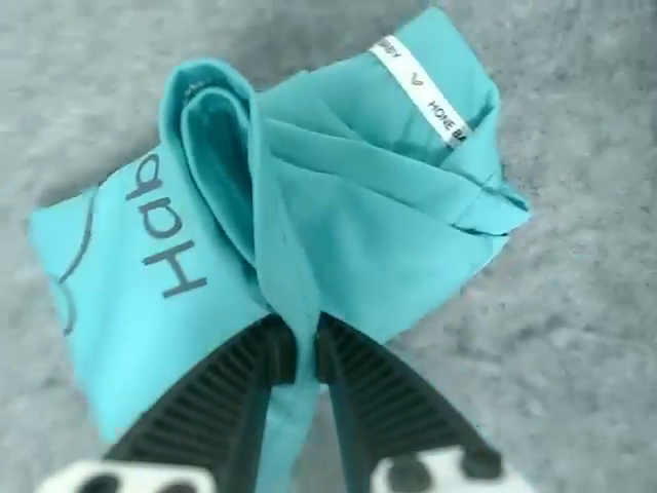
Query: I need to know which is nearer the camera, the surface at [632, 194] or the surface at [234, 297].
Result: The surface at [234, 297]
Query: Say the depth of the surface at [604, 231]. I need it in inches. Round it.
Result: 8 inches
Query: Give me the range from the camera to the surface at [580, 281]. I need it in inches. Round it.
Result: 8 inches
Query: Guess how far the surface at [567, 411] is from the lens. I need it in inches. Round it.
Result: 8 inches
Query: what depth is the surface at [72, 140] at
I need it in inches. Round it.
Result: 8 inches
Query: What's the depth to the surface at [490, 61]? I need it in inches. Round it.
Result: 8 inches
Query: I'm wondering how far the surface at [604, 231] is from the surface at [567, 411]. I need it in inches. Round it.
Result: 3 inches
